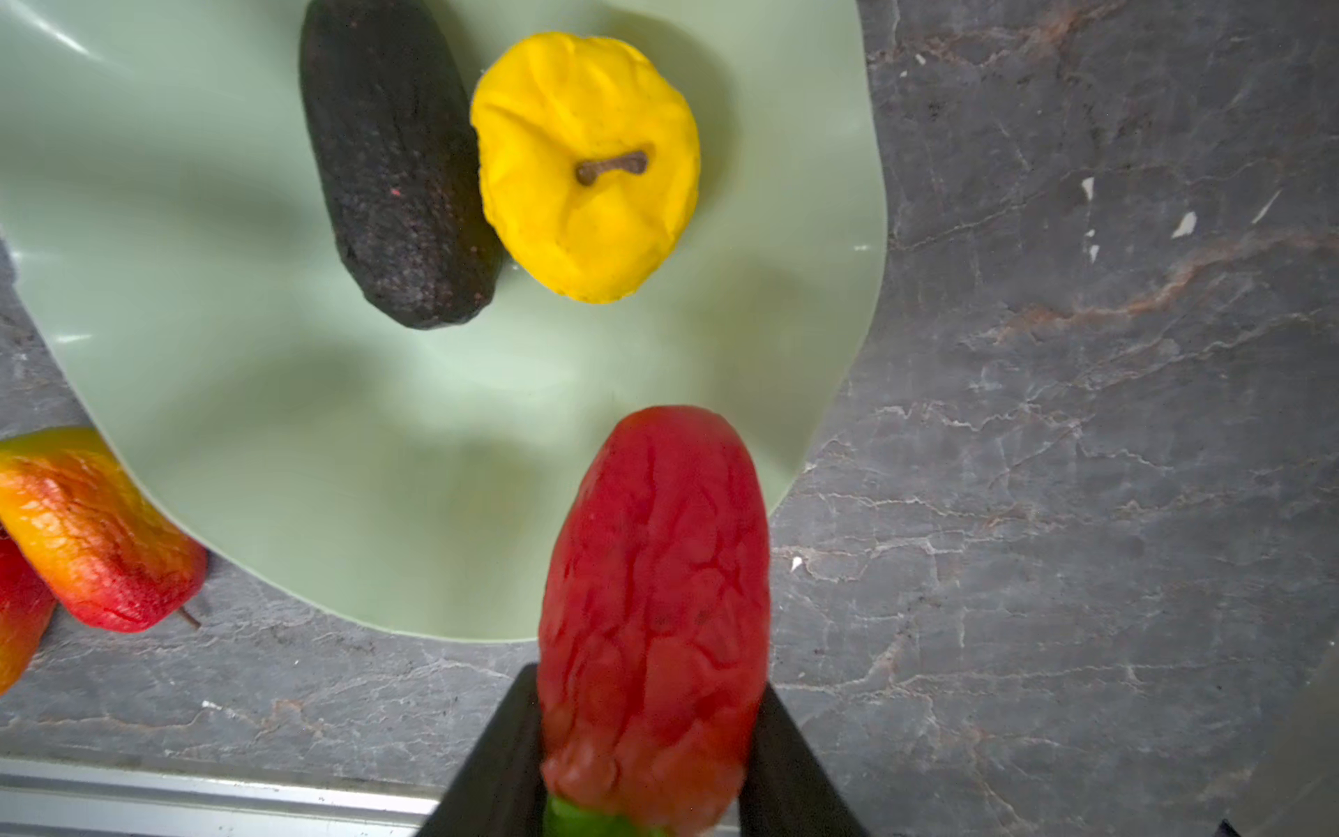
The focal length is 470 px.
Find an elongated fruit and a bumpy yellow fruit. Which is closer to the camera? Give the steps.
Elongated fruit: pixel (671, 507), depth ≈ 9.3 cm
Bumpy yellow fruit: pixel (588, 129), depth ≈ 11.7 cm
Comparison: 9.3 < 11.7
Answer: elongated fruit
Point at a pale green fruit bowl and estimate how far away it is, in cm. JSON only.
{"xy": [365, 455], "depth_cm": 16.9}
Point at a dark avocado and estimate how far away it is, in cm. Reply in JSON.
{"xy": [383, 91], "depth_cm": 12.7}
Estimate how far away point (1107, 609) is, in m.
0.24
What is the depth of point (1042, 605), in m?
0.24
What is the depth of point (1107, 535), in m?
0.23
